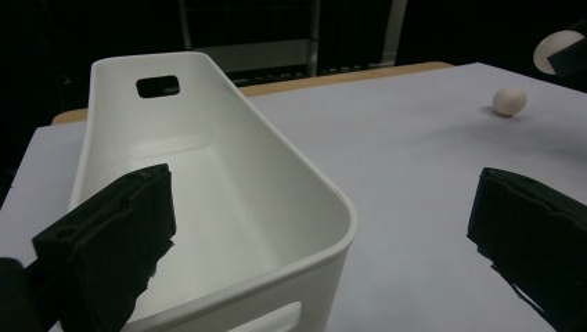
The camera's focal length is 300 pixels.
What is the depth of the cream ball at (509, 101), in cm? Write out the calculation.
Physical size ≈ 4.2 cm
Edge pixels: (509, 86), (509, 116)
Apparent size = 116 - 86 = 30 px
Distance = focal length * physical size / apparent size = 300 * 4.2 / 30 = 42.0 cm
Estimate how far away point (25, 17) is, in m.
1.05
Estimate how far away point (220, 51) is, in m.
1.69
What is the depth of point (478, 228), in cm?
8.0
